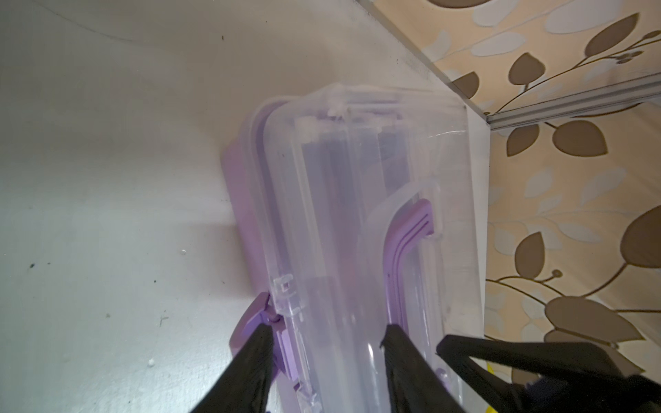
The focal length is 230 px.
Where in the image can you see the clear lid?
(357,214)

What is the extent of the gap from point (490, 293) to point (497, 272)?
5.6cm

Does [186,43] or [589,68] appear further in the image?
[589,68]

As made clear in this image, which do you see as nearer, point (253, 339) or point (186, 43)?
point (253, 339)

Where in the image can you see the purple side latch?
(250,322)

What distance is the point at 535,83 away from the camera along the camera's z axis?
472mm

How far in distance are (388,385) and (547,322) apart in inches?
27.16

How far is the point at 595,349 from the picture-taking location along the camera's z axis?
0.122m

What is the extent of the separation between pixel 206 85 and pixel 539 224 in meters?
0.727

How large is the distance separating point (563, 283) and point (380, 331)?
0.646m

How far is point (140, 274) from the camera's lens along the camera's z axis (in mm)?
147

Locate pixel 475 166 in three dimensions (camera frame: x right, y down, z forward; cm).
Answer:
(33.4, -8.5, 52.8)

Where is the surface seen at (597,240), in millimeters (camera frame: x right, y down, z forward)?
(569, 67, 488)

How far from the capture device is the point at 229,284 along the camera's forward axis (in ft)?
0.597

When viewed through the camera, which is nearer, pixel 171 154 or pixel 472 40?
pixel 171 154

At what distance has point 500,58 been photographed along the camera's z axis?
1.337ft

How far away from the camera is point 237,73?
0.185 m

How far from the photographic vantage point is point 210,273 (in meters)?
0.173

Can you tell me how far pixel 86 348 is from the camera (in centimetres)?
13.2
